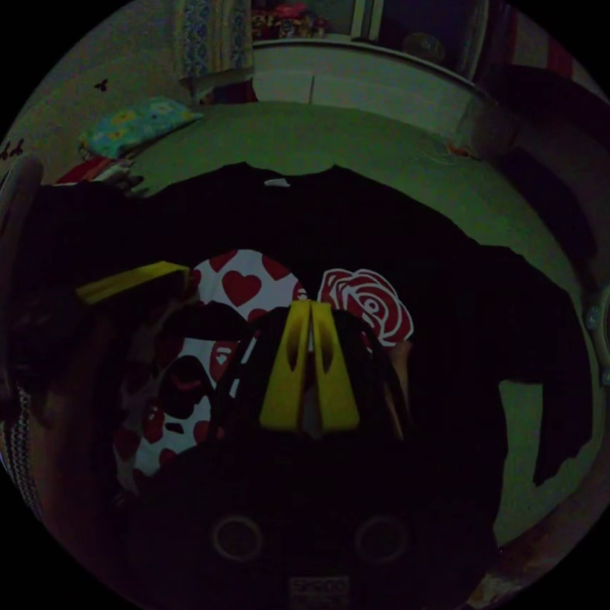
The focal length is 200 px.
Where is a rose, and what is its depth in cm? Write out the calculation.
Pixel: (367, 305)
Edges: (326, 271), (413, 332)
Span in pixels = sqrt((413 - 326)**2 + (332 - 271)**2) = 106 px
Physical span ~ 13.5 cm
Depth = focal length * physical span / span in pixels = 200 * 13.5 / 106 = 25.5 cm
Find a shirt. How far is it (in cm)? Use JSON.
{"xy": [458, 298], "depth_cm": 24.5}
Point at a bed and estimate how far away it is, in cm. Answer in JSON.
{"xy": [330, 136], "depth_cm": 54.1}
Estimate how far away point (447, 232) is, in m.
0.30
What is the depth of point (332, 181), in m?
0.34
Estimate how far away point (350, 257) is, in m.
0.27
